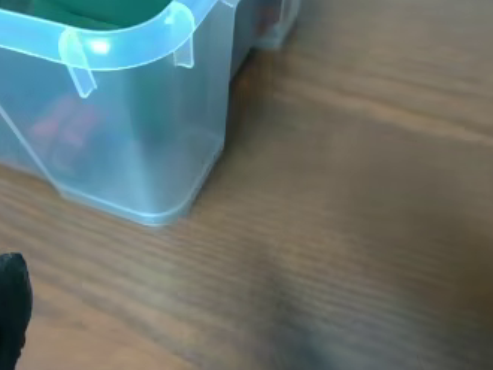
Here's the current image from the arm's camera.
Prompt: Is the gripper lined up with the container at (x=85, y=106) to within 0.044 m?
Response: No

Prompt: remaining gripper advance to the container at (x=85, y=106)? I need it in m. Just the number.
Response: 0.105

